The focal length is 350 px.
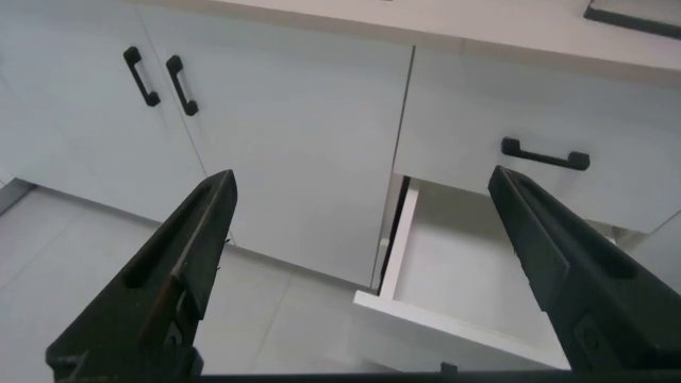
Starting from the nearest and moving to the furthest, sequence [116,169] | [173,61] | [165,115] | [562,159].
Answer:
[562,159], [173,61], [165,115], [116,169]

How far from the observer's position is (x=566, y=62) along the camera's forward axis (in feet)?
1.163

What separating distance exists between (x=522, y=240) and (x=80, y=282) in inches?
49.45

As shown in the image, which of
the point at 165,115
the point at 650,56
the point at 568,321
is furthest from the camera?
the point at 165,115

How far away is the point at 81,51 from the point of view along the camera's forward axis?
22.91 inches

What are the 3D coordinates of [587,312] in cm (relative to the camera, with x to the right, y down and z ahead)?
(5.8, 2.7, 7.9)

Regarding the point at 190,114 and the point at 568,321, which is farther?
the point at 190,114

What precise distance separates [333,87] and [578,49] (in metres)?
0.287

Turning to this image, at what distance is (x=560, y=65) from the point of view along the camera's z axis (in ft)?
1.175

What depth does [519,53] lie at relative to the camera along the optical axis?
1.190ft

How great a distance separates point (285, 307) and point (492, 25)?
0.838 meters

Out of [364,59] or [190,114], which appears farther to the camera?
[190,114]

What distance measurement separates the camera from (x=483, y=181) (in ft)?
1.721

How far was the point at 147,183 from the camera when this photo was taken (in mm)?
859

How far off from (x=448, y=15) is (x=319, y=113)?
21.7 cm

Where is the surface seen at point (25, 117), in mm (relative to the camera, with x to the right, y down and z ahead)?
(-735, -180, 809)

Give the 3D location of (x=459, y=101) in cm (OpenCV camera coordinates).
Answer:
(15.5, -11.8, 44.1)

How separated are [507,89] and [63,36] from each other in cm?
68.8

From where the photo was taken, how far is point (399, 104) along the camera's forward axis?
47.1 centimetres

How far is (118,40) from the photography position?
53.7 centimetres

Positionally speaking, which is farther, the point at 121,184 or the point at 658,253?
the point at 121,184

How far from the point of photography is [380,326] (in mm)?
458

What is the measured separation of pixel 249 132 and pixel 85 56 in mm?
307
